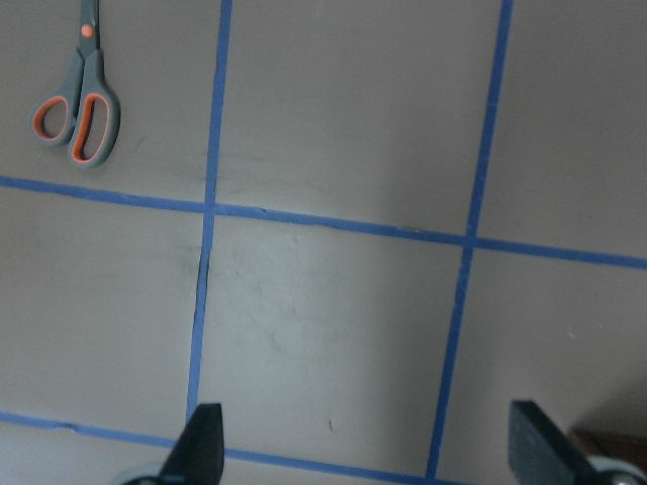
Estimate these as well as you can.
Tell me the sideways distance I'd have to cover to line up with the scissors. Give it in centimeters.
left: 23.3
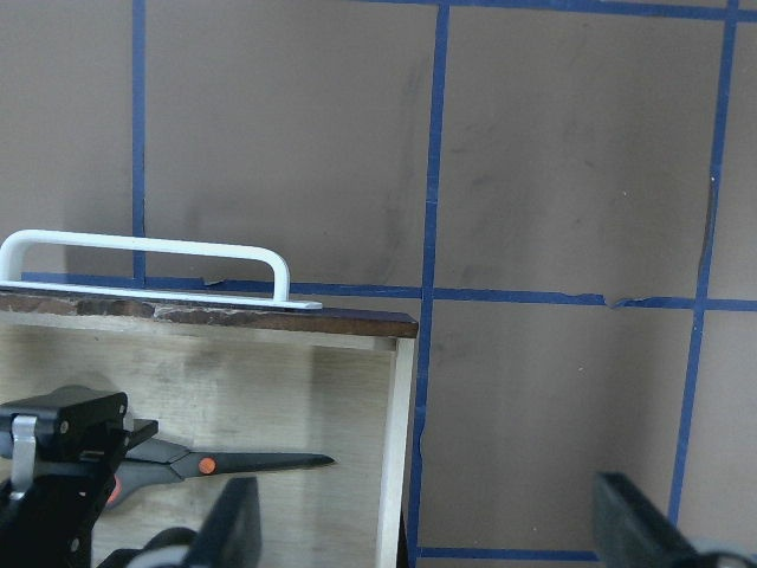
Tell me the sideways distance I'd have to cover to line up with the scissors. Give it in centimeters.
left: 15.8
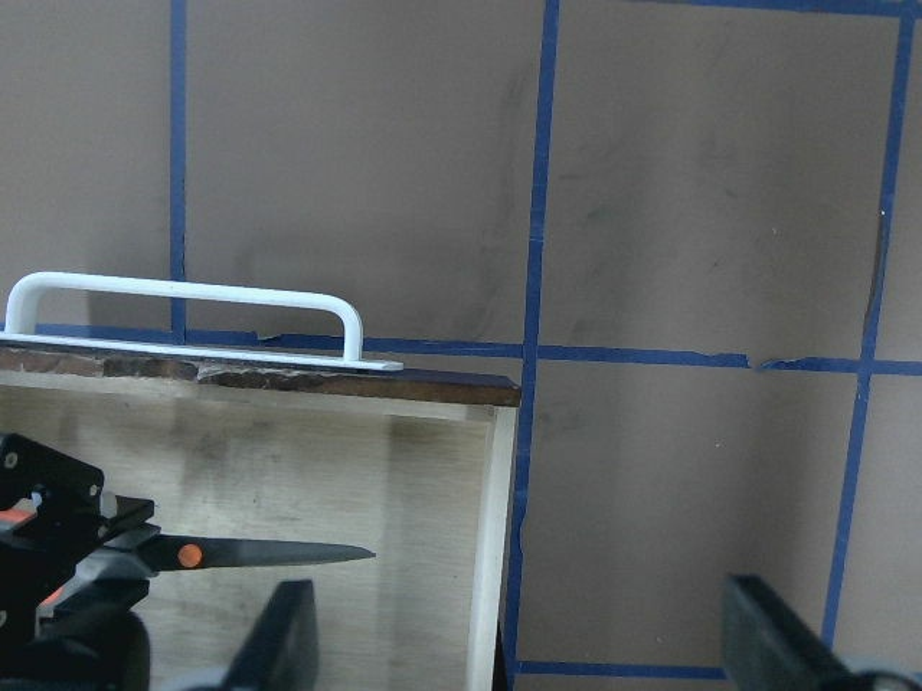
Tell me the sideways distance I'd have to cover to line up with the white handle. Give it in centimeters.
left: 21.7
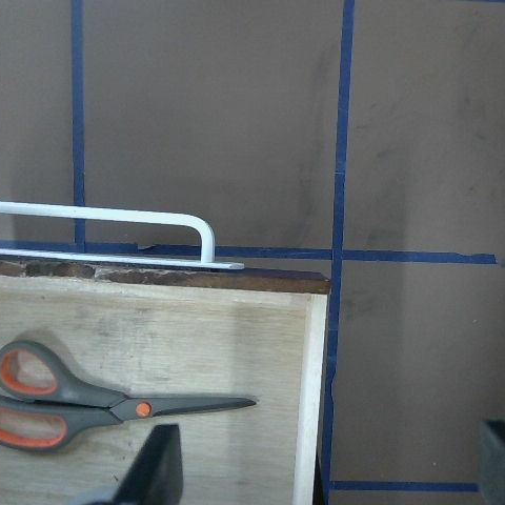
Tell me the sideways distance I'd have to cover to line up with the scissors. Give it in centimeters.
left: 17.5
